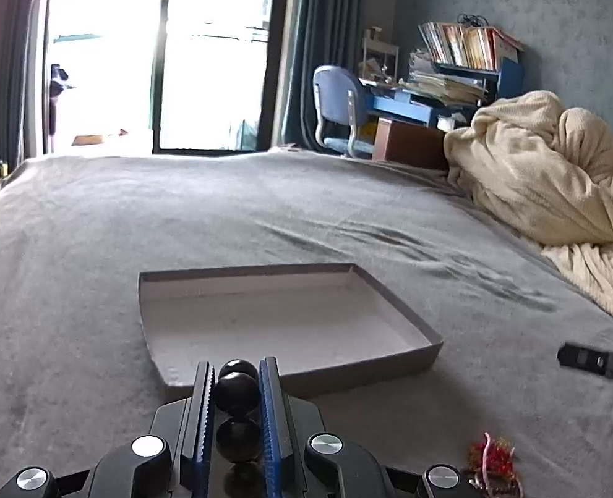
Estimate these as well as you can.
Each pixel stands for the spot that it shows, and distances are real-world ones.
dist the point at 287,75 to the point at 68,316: 247 cm
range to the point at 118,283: 43 cm
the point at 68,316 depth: 35 cm
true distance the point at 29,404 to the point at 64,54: 310 cm
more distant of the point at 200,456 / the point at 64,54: the point at 64,54
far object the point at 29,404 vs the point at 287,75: the point at 287,75
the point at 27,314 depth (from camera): 32 cm
